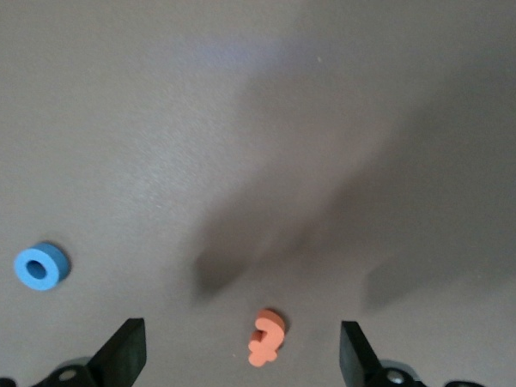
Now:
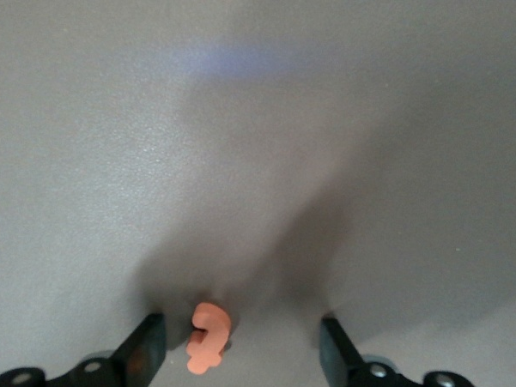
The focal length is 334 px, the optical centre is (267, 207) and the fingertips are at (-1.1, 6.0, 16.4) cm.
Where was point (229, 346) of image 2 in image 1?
[283, 345]
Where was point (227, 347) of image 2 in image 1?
[281, 346]
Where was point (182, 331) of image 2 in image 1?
[244, 331]
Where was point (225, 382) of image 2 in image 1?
[278, 373]
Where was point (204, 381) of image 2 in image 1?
[263, 372]
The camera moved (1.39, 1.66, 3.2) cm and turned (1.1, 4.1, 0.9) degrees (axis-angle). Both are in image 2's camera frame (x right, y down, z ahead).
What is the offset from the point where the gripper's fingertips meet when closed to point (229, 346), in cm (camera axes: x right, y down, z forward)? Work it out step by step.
In image 1: (283, 345)
Lens distortion: small
Without the rotation = (283, 345) rotated by (-1.1, -4.1, -0.9) degrees = (261, 352)
Disparity in x = 261 - 229 = 32 px
Pixels from centre = 261 - 267 = -6 px
Depth = (focal length × move right - pixels from centre × move ahead) / disparity = (334 × 1.39 - (-6) × 3.2) / 32 = (464.26 - (-19.2)) / 32 = 483.46 / 32 = 15.1 cm
Right of the camera = (x - centre x) × depth / focal length = (229 - 267) × 15.1 / 334 = -1.7 cm
Down from the camera = (y - centre y) × depth / focal length = (346 - 207) × 15.1 / 334 = 6.3 cm
From the fingertips = (right, down, depth) - fingertips = (-1.7, 6.3, 15.1) - (-1.1, 6.0, 16.4) = (-0.6, 0.3, -1.3) cm
Would the fingertips close on that exact spot? yes
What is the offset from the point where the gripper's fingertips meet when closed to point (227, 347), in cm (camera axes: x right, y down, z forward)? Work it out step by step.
In image 1: (281, 346)
Lens distortion: small
Without the rotation = (281, 346) rotated by (-1.1, -4.1, -0.9) degrees = (259, 353)
Disparity in x = 259 - 227 = 32 px
Pixels from centre = 259 - 267 = -8 px
Depth = (focal length × move right - pixels from centre × move ahead) / disparity = (334 × 1.39 - (-8) × 3.2) / 32 = (464.26 - (-25.6)) / 32 = 489.86 / 32 = 15.3 cm
Right of the camera = (x - centre x) × depth / focal length = (227 - 267) × 15.3 / 334 = -1.8 cm
Down from the camera = (y - centre y) × depth / focal length = (347 - 207) × 15.3 / 334 = 6.4 cm
From the fingertips = (right, down, depth) - fingertips = (-1.8, 6.4, 15.3) - (-1.1, 6.0, 16.4) = (-0.7, 0.4, -1.1) cm
Would the fingertips close on that exact spot? yes
